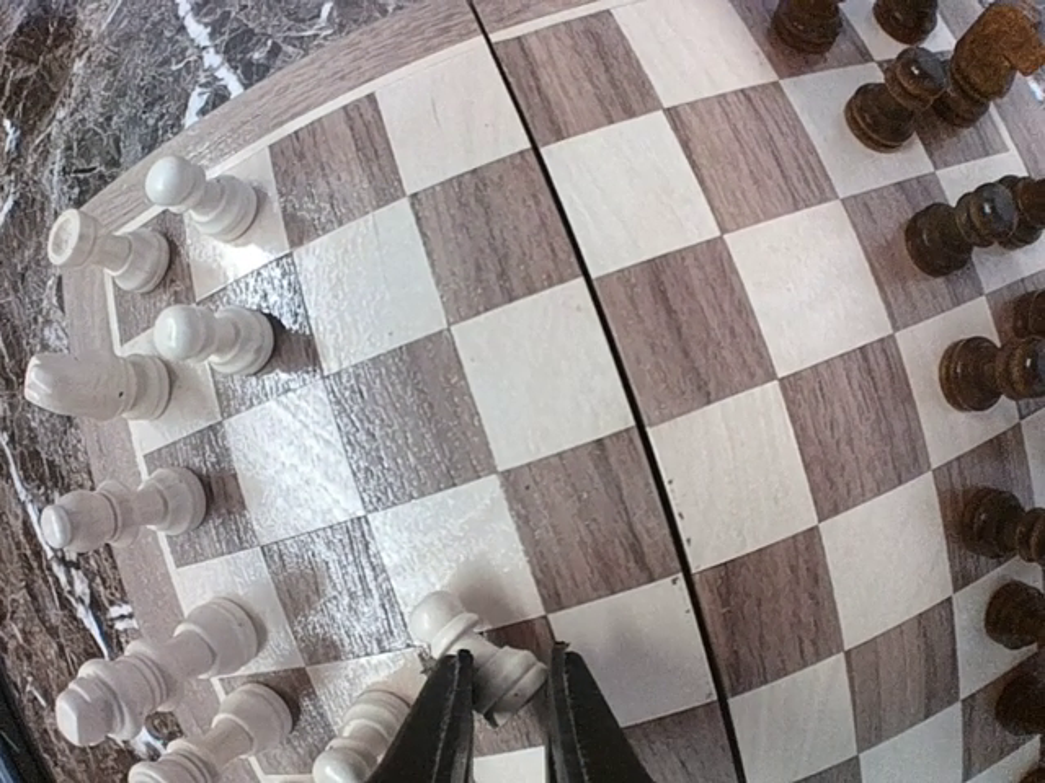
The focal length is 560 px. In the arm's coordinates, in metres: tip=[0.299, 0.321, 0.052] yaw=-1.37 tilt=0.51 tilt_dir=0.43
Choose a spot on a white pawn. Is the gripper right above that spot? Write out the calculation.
White pawn: at (510, 676)
Spot straight below the gripper: (509, 676)
Offset right in the image ≈ 0.002 m
Offset up in the image ≈ 0.003 m
Image right, in the arm's axes = (cos(yaw), sin(yaw)) = (cos(-1.37), sin(-1.37)) = (0.199, -0.980)
Image up, in the arm's axes = (-sin(yaw), cos(yaw)) = (0.980, 0.199)
Move = offset right × image right + offset up × image up = 0.002 × (0.199, -0.980) + 0.003 × (0.980, 0.199) = (0.003, -0.001) m
New position = tip + move = (0.299, 0.321) + (0.003, -0.001) = (0.302, 0.320) m
Length of the move = √(0.003² + (-0.001)²) = 0.003 m
Lined up (within 0.02 m)? 0.003 < 0.02, so yes
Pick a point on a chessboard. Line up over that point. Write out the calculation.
Chessboard: at (600, 384)
Spot straight below the gripper: (509, 676)
Offset right in the image ≈ 0.016 m
Offset up in the image ≈ 0.054 m
Image right, in the arm's axes = (cos(yaw), sin(yaw)) = (cos(-1.37), sin(-1.37)) = (0.199, -0.980)
Image up, in the arm's axes = (-sin(yaw), cos(yaw)) = (0.980, 0.199)
Move = offset right × image right + offset up × image up = 0.016 × (0.199, -0.980) + 0.054 × (0.980, 0.199) = (0.056, -0.005) m
New position = tip + move = (0.299, 0.321) + (0.056, -0.005) = (0.355, 0.316) m
Length of the move = √(0.056² + (-0.005)²) = 0.056 m
Lined up already (within 0.02 m)? 0.056 ≥ 0.02, so no
